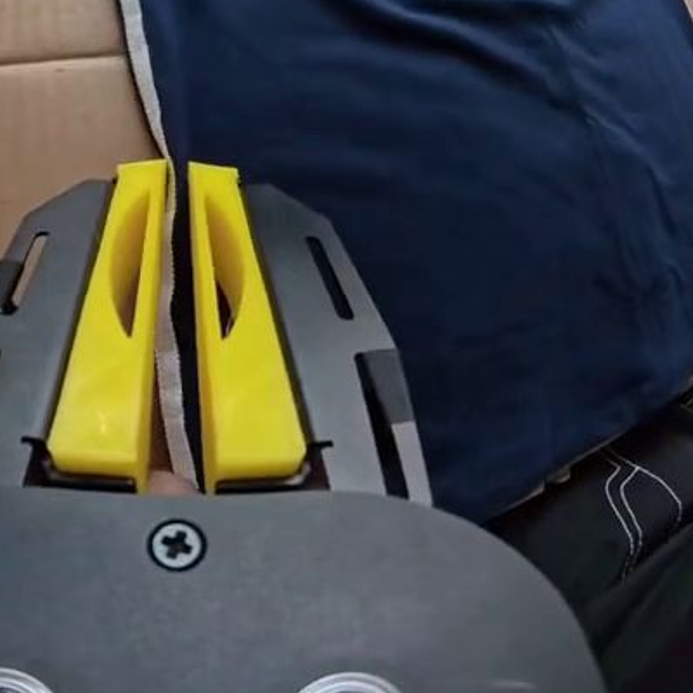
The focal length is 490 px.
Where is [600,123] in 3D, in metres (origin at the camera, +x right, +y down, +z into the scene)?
(0.235, -0.166, 0.388)

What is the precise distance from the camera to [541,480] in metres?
0.359

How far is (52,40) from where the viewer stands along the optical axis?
0.664ft

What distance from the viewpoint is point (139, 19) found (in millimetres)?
215

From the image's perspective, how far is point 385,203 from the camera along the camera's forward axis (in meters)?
0.292

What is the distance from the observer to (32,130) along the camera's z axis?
0.662ft

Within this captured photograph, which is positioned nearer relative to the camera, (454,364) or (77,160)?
(77,160)

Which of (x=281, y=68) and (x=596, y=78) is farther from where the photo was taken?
(x=596, y=78)

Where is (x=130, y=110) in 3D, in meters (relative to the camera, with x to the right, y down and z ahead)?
(-0.114, -0.127, 0.225)

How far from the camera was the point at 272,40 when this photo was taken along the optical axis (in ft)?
0.850

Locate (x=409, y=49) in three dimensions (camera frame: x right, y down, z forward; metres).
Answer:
(0.057, -0.196, 0.303)

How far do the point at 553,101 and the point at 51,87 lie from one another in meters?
0.378

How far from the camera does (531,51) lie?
0.358 meters

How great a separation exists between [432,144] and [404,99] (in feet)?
0.114

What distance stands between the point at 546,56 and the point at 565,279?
0.608 feet

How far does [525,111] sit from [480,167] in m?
0.075

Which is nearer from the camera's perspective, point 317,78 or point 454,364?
point 317,78

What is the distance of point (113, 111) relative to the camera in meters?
0.221

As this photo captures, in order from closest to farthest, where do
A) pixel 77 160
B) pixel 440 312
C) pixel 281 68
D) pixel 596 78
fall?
pixel 77 160 → pixel 281 68 → pixel 440 312 → pixel 596 78

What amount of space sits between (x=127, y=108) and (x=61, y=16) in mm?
79

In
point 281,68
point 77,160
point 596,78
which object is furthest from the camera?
point 596,78

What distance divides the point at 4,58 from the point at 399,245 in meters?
0.263

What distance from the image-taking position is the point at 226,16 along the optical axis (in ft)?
0.804
